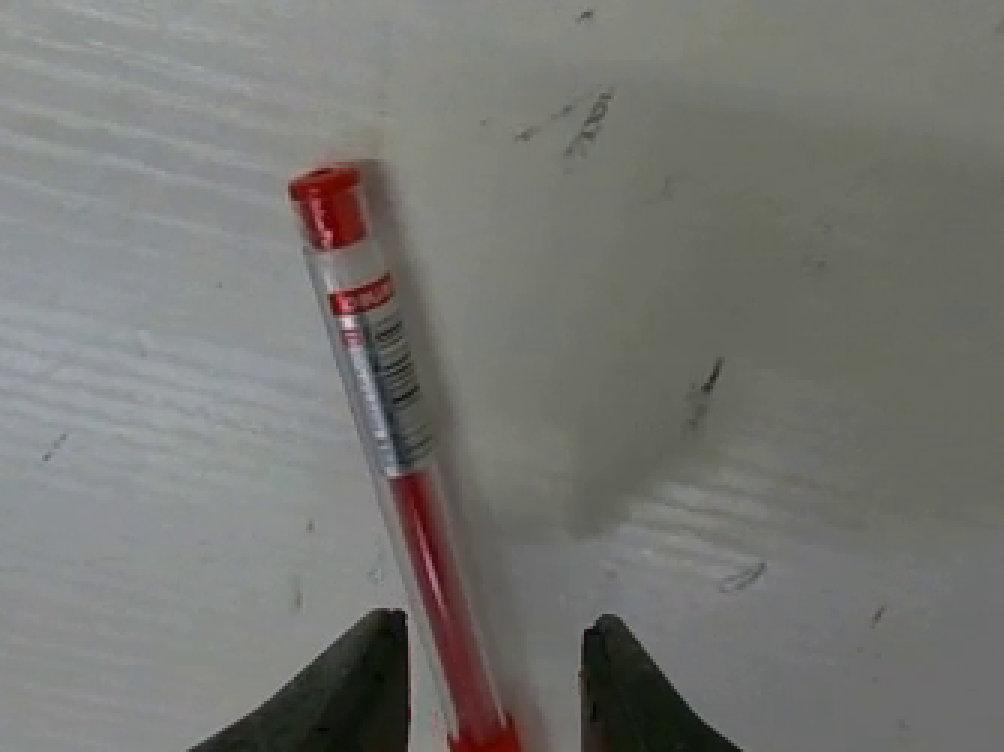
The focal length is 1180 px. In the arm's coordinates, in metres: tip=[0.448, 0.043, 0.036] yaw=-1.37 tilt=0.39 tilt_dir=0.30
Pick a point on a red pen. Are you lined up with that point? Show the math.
Red pen: pixel (346, 259)
Where the gripper would land: (500, 570)
Error right in the picture ≈ -0.016 m
Error up in the picture ≈ 0.047 m
Picture right, in the arm's axes = (cos(yaw), sin(yaw)) = (cos(-1.37), sin(-1.37)) = (0.199, -0.980)
Picture up, in the arm's axes = (-sin(yaw), cos(yaw)) = (0.980, 0.199)
Move = error right · picture right + error up · picture up = -0.016 · (0.199, -0.980) + 0.047 · (0.980, 0.199) = (0.043, 0.025) m
Goal = tip + move = (0.448, 0.043) + (0.043, 0.025) = (0.491, 0.068) m
Length of the move = √(0.043² + 0.025²) = 0.050 m
Lined up (within 0.02 m)? 0.050 ≥ 0.02, so no
